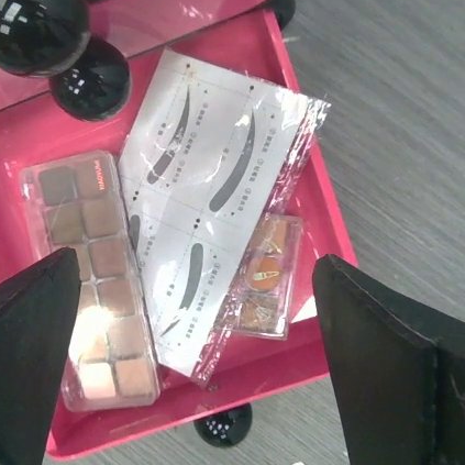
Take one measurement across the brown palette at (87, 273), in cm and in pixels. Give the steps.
Physical size ~ 13.0 cm
Opposite edges: (65, 160), (114, 407)
Size in pixels = sqrt((114 - 65)**2 + (407 - 160)**2) = 252 px
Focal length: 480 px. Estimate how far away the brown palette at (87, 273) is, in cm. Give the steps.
Distance from the camera = focal length * physical size / size in pixels = 480 * 13.0 / 252 = 24.8 cm
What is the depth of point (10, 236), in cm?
25.2
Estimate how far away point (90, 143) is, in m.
0.258
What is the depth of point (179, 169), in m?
0.242
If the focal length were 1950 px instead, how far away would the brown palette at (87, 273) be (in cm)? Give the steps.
Distance from the camera = focal length * physical size / size in pixels = 1950 * 13.0 / 252 = 100.6 cm
